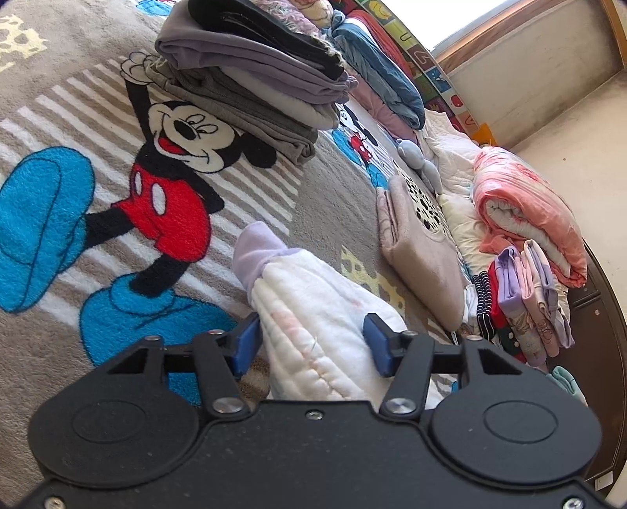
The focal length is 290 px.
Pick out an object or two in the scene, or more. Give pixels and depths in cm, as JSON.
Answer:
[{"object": "folded pink sweater", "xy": [419, 251], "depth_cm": 44.3}, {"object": "pink quilt", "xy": [529, 212], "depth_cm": 80.1}, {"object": "Mickey Mouse blanket", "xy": [78, 219], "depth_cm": 14.8}]

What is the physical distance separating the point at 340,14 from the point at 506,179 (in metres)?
0.914

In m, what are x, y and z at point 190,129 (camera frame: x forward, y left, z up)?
(0.272, 0.133, 0.130)

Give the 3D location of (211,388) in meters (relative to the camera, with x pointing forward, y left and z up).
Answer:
(0.066, 0.027, -0.035)

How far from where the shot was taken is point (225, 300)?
0.691 ft

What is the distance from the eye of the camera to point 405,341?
104mm

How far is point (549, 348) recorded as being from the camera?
1.506ft

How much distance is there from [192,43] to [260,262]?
25.8cm

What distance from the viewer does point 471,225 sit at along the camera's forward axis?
0.951m

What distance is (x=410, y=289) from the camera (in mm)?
464

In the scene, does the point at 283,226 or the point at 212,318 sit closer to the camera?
the point at 212,318

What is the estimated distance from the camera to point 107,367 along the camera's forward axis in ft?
0.221

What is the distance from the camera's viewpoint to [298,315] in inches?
5.11

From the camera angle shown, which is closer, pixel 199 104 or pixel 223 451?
pixel 223 451

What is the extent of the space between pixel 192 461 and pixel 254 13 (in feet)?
1.256

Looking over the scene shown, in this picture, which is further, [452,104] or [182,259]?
[452,104]

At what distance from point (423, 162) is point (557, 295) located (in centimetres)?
74.8

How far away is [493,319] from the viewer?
0.504 meters
